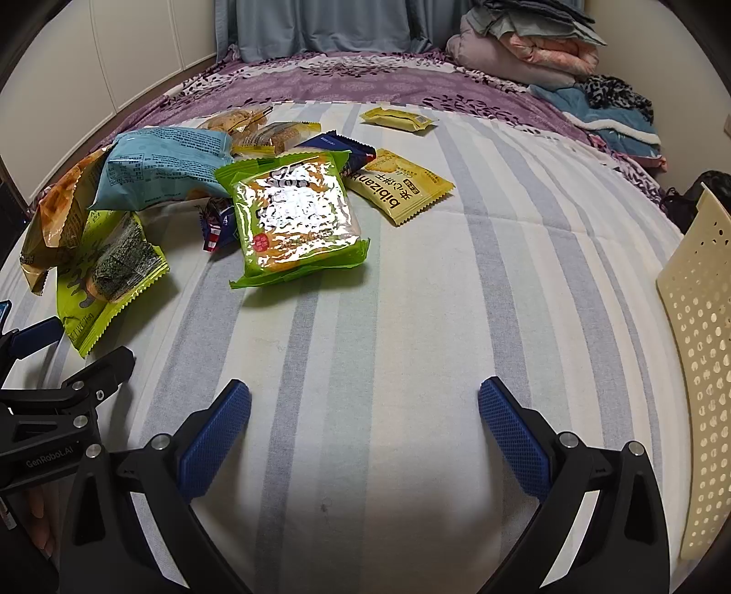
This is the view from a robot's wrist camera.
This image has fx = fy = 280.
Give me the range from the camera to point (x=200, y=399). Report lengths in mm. 111
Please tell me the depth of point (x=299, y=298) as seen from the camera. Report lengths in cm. 13.6
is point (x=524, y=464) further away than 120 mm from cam no
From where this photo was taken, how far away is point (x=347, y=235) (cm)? 13.3
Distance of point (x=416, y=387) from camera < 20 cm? yes
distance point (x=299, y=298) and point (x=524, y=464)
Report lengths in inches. 4.7
